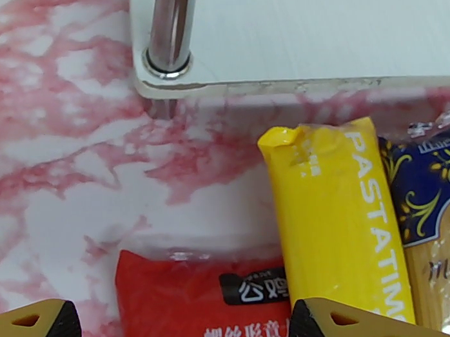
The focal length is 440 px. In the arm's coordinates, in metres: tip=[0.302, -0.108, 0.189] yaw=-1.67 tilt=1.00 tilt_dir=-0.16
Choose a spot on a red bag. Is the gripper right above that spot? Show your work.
Red bag: pixel (204, 324)
Where the gripper would land: (138, 322)
Offset right in the picture ≈ 0.034 m
Offset up in the picture ≈ -0.003 m
Picture right, in the arm's axes = (cos(yaw), sin(yaw)) = (cos(-1.67), sin(-1.67)) = (-0.099, -0.995)
Picture up, in the arm's axes = (-sin(yaw), cos(yaw)) = (0.995, -0.099)
Move = offset right × picture right + offset up × picture up = 0.034 × (-0.099, -0.995) + (-0.003) × (0.995, -0.099) = (-0.006, -0.034) m
Target = tip + move = (0.302, -0.108) + (-0.006, -0.034) = (0.296, -0.142) m
Distance to move = √((-0.006)² + (-0.034)²) = 0.035 m
Lined up (within 0.02 m)? 0.035 ≥ 0.02, so no
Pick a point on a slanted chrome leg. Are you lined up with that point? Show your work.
Slanted chrome leg: pixel (167, 53)
Where the gripper would land: (138, 322)
Offset right in the picture ≈ 0.013 m
Offset up in the picture ≈ 0.144 m
Picture right, in the arm's axes = (cos(yaw), sin(yaw)) = (cos(-1.67), sin(-1.67)) = (-0.099, -0.995)
Picture up, in the arm's axes = (-sin(yaw), cos(yaw)) = (0.995, -0.099)
Move = offset right × picture right + offset up × picture up = 0.013 × (-0.099, -0.995) + 0.144 × (0.995, -0.099) = (0.142, -0.027) m
Target = tip + move = (0.302, -0.108) + (0.142, -0.027) = (0.444, -0.135) m
Distance to move = √(0.142² + (-0.027)²) = 0.145 m
Lined up (within 0.02 m)? 0.145 ≥ 0.02, so no
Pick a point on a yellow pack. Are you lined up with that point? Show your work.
Yellow pack: pixel (336, 216)
Where the gripper would land: (138, 322)
Offset right in the picture ≈ 0.106 m
Offset up in the picture ≈ 0.050 m
Picture right, in the arm's axes = (cos(yaw), sin(yaw)) = (cos(-1.67), sin(-1.67)) = (-0.099, -0.995)
Picture up, in the arm's axes = (-sin(yaw), cos(yaw)) = (0.995, -0.099)
Move = offset right × picture right + offset up × picture up = 0.106 × (-0.099, -0.995) + 0.050 × (0.995, -0.099) = (0.039, -0.110) m
Target = tip + move = (0.302, -0.108) + (0.039, -0.110) = (0.341, -0.218) m
Distance to move = √(0.039² + (-0.110)²) = 0.117 m
Lined up (within 0.02 m)? 0.117 ≥ 0.02, so no
